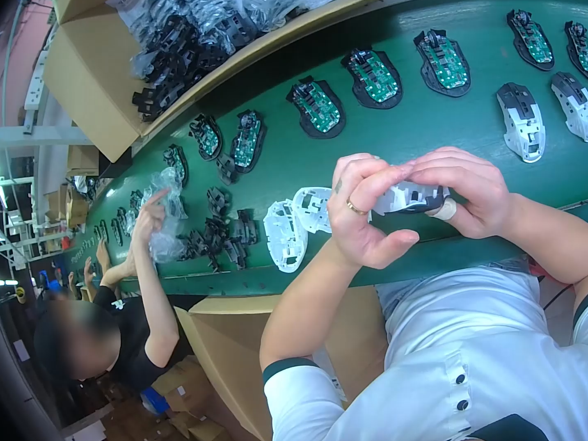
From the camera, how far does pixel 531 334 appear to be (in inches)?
6.77

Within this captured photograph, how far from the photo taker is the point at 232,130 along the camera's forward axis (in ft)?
1.565

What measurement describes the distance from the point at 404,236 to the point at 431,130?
0.208m

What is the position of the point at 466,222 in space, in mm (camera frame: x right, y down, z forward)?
(169, 4, 207)

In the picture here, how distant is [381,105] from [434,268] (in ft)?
0.837

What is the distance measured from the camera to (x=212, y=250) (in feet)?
1.768

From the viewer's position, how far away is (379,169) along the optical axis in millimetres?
223

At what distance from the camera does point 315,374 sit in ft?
0.970

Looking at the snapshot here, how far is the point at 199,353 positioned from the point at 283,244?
18.31 inches

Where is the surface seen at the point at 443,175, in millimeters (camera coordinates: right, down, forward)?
(130, -40, 193)

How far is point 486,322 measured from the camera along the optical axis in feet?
0.808

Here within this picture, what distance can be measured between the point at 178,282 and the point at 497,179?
0.725 m

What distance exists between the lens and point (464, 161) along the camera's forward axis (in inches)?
7.75

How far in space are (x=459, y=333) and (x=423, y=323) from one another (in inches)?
2.57

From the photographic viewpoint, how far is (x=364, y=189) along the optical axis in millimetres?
214

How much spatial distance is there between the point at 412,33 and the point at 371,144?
0.202m

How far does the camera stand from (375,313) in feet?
1.570

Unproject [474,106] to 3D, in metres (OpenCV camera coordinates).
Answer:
(0.247, -0.163, 0.262)
